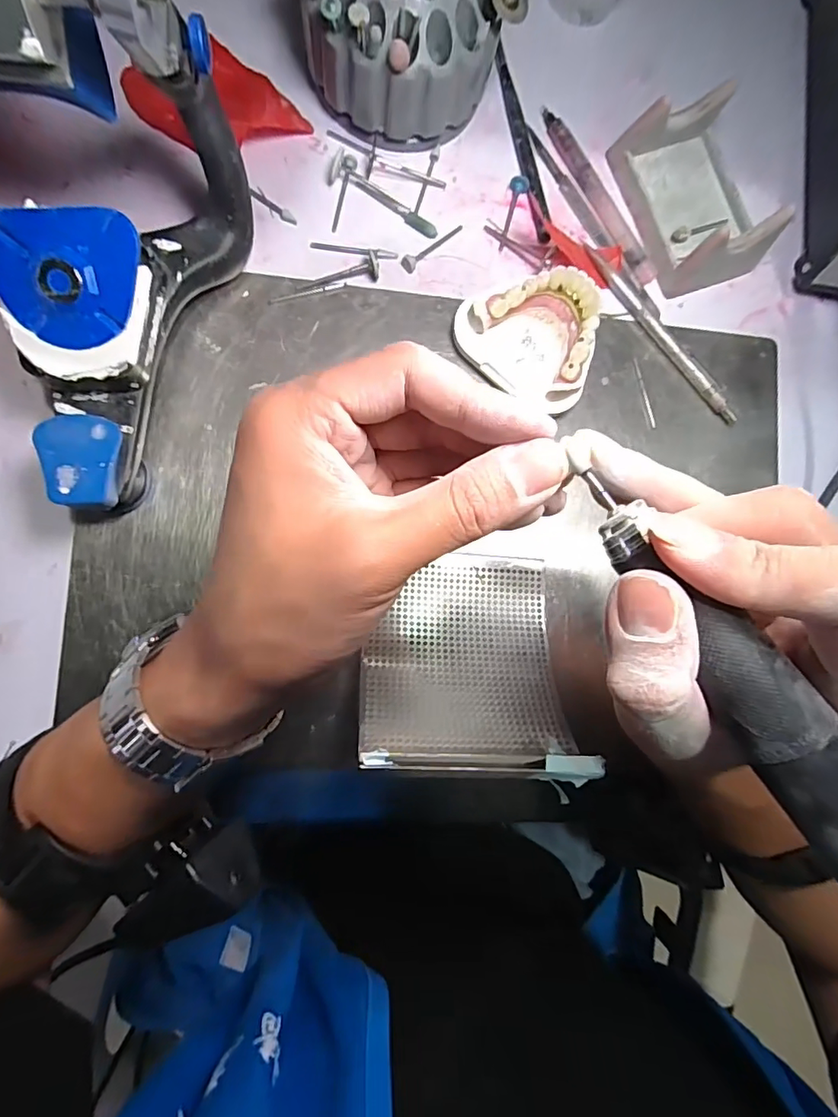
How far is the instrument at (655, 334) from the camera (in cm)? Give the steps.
Edge pixels: (587, 250), (735, 422)
True size ≈ 13.6 cm
Size in the image = √((735 - 587)² + (422 - 250)²) = 227 px
Focal length ≈ 500 px
Depth = focal length × true size / size in the image = 500 × 13.6 / 227 = 30.0 cm
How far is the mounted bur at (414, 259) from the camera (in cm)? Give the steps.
Edge pixels: (405, 271), (460, 224)
True size ≈ 4.1 cm
Size in the image = √((460 - 405)² + (271 - 224)²) = 72 px
Depth = focal length × true size / size in the image = 500 × 4.1 / 72 = 28.5 cm
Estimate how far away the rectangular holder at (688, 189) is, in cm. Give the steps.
Edge pixels: (662, 97), (738, 277)
True size ≈ 11.6 cm
Size in the image = √((738 - 662)² + (277 - 97)²) = 195 px
Depth = focal length × true size / size in the image = 500 × 11.6 / 195 = 29.7 cm
